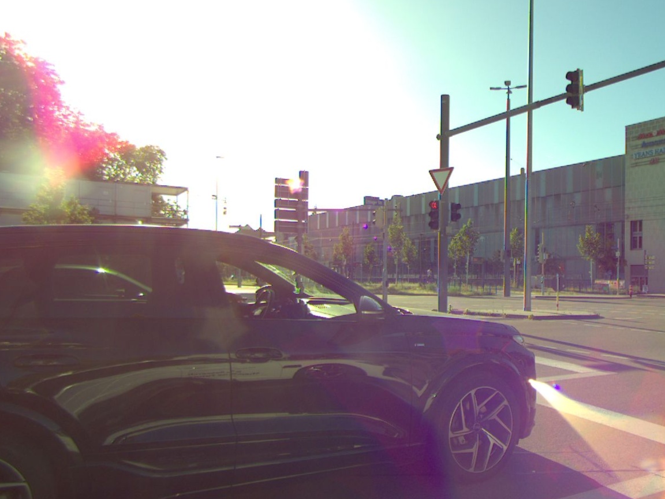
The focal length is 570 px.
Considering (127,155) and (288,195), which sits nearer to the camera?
(288,195)

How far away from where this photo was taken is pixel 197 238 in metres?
3.38

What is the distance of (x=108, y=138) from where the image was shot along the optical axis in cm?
7151

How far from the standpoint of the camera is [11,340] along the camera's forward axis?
8.95 feet

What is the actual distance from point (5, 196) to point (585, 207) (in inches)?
2577

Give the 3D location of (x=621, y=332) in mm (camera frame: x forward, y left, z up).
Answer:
(11872, -6440, -1789)

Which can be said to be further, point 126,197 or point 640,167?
point 640,167

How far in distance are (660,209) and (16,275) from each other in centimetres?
7456

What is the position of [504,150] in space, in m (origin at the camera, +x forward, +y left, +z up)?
(39.56, -12.33, 6.82)

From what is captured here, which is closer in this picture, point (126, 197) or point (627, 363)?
point (627, 363)

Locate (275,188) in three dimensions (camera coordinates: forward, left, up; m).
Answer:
(33.53, 3.16, 3.33)

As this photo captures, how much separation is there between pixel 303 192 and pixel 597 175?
55.0 m

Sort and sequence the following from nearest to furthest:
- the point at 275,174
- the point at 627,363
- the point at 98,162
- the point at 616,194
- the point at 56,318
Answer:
1. the point at 56,318
2. the point at 627,363
3. the point at 275,174
4. the point at 98,162
5. the point at 616,194

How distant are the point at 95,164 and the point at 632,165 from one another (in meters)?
61.9

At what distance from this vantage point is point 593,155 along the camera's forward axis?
73.8m

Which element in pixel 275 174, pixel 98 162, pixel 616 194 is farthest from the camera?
pixel 616 194

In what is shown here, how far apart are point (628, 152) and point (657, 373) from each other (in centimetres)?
7150

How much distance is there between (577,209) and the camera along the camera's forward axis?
7592 cm

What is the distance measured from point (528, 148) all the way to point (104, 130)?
200 feet

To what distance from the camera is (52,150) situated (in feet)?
174

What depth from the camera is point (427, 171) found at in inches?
631

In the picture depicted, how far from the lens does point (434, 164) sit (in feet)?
53.1

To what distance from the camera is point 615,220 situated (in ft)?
232
